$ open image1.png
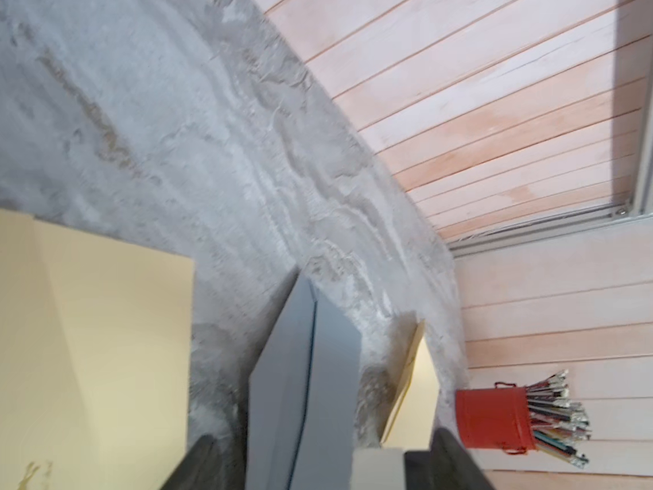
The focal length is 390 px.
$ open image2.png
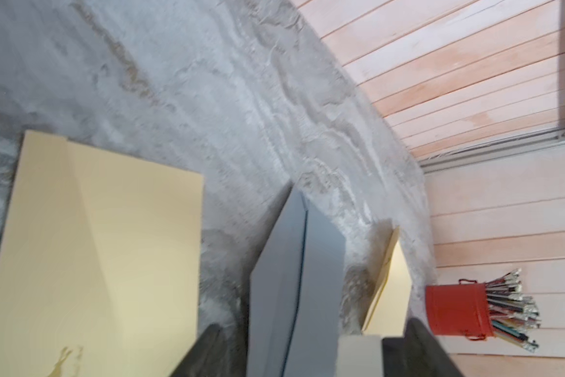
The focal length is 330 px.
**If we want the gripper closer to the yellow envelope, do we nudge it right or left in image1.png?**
left

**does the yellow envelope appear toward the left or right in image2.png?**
left

